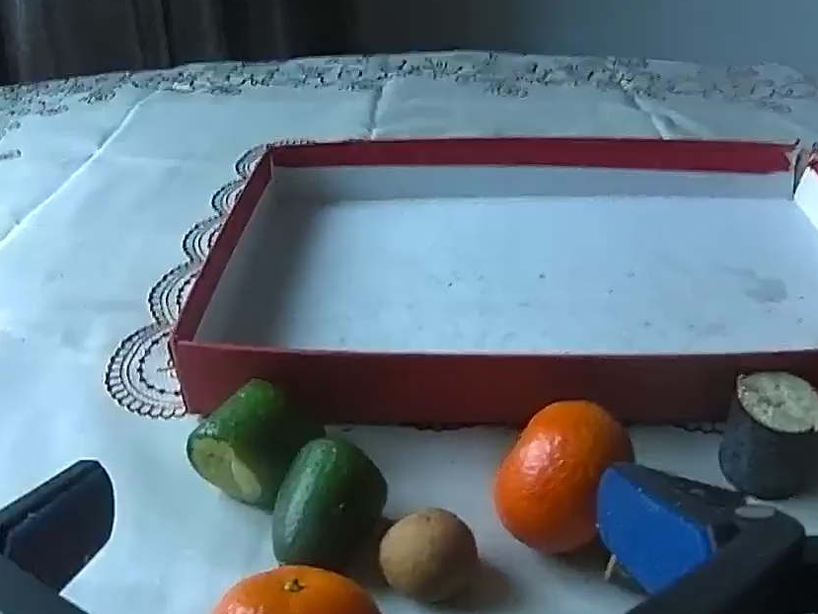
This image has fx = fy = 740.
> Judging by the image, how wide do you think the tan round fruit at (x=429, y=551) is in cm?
~2.6 cm
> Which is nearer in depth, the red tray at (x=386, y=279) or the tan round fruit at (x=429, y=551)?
the tan round fruit
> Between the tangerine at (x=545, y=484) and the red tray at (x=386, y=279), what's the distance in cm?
~16.0 cm
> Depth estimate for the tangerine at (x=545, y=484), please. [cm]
~18.6 cm
